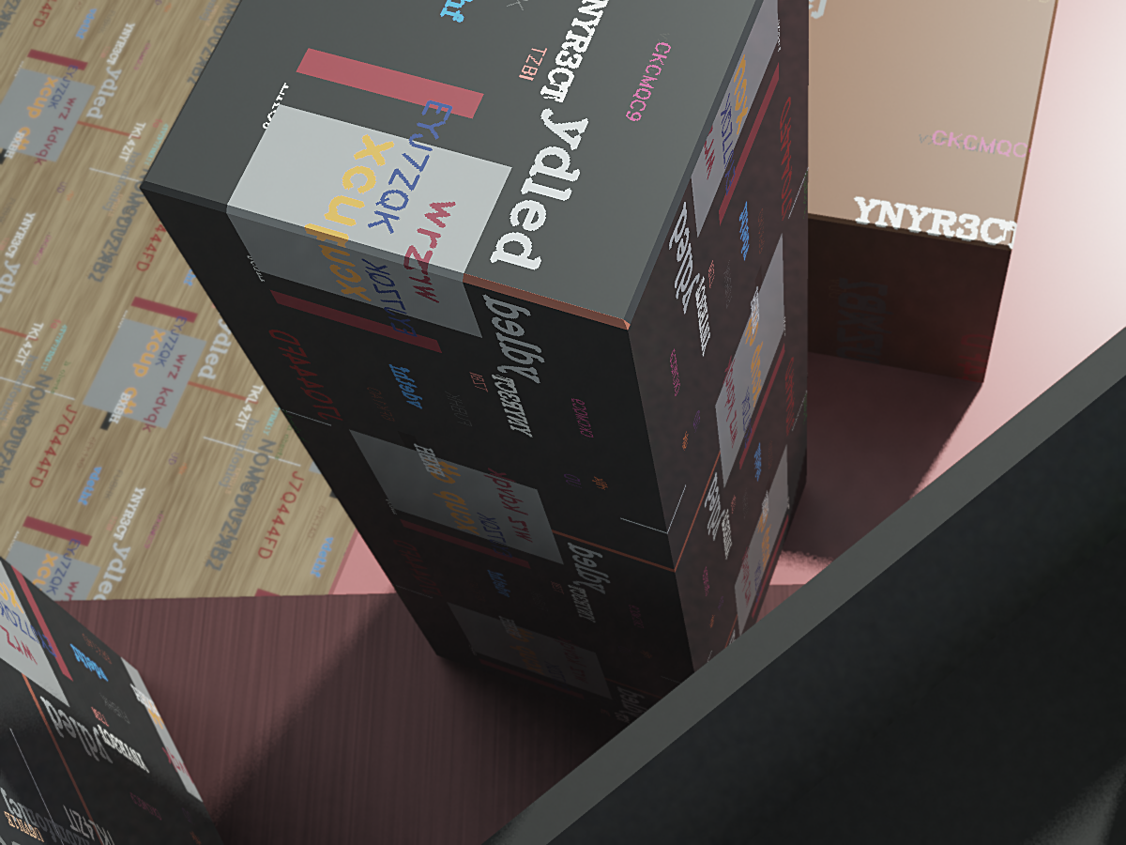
i need the depth for the spot at pixel (159, 667)
Answer: about 42.7 cm
What is the Euclidean distance between the box at (524, 306) and the spot at pixel (474, 310)?
Answer: about 0.9 cm
Next: the spot at pixel (212, 604) or the box at (524, 306), which is closer to the camera?
Answer: the box at (524, 306)
From this vantage point, how far off is the spot at pixel (727, 276)?
Answer: about 26.2 cm
